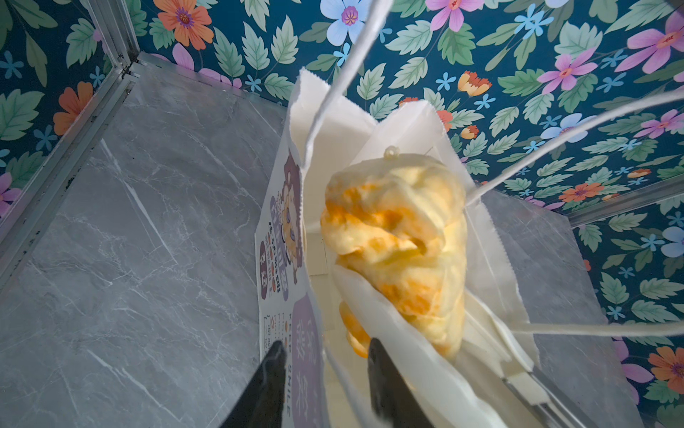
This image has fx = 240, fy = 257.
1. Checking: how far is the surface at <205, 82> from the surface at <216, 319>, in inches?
15.5 in
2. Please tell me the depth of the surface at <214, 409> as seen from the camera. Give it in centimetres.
27.7 cm
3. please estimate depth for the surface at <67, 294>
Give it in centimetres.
26.8 cm
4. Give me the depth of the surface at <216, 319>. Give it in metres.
0.309 m
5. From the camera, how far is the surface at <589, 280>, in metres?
0.631 m
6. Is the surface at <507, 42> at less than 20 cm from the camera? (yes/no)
No
